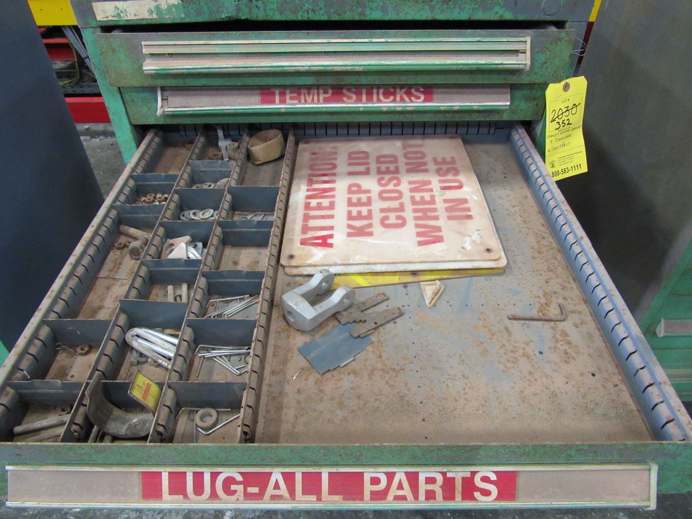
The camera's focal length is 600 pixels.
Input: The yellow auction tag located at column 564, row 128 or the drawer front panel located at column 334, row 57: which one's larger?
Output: The drawer front panel.
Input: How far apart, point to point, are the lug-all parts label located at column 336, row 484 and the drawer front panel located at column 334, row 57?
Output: 55 cm.
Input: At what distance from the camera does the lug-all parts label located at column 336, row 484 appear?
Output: 59 cm.
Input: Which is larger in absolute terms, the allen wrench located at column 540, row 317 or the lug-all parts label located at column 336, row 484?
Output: The lug-all parts label.
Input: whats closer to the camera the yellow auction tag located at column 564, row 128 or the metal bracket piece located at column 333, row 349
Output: The metal bracket piece.
